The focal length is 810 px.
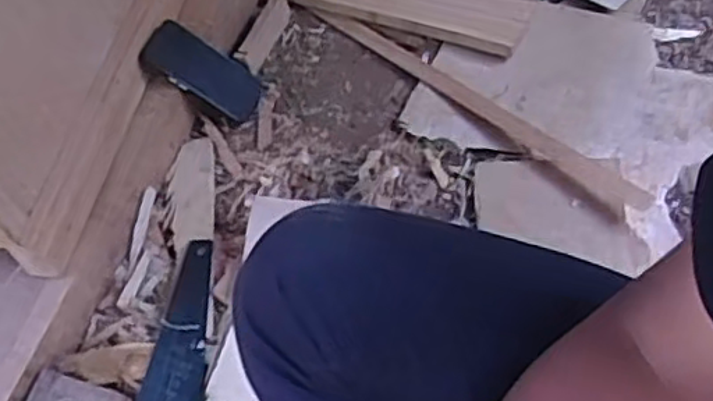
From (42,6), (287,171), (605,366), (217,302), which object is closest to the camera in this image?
(605,366)

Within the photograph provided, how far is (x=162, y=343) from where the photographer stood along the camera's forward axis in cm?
86.0

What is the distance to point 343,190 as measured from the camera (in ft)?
3.116

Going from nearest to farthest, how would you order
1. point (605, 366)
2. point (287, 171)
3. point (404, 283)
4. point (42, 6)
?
point (605, 366) < point (404, 283) < point (42, 6) < point (287, 171)

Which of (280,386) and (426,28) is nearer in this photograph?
(280,386)

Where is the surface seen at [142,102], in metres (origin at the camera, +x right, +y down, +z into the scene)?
(-0.254, -0.118, 0.979)

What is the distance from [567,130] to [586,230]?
0.429ft

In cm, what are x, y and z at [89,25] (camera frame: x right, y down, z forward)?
(-28.6, -18.8, 88.0)

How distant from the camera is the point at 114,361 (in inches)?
33.55

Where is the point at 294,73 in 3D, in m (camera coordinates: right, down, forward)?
(-0.082, -0.169, 1.073)

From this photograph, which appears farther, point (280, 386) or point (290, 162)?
point (290, 162)

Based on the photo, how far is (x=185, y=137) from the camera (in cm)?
100.5

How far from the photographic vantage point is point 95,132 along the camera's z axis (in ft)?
2.943

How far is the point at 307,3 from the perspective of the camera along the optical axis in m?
1.134

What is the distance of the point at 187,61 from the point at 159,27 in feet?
0.179

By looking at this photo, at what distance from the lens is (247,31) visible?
1.090 m

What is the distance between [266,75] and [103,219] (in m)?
0.290

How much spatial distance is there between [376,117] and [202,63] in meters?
0.230

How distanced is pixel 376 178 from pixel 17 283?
394 mm

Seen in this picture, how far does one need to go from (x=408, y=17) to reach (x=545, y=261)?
0.662 metres

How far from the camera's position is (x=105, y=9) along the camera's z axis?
2.999 ft

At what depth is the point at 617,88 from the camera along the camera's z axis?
3.244ft
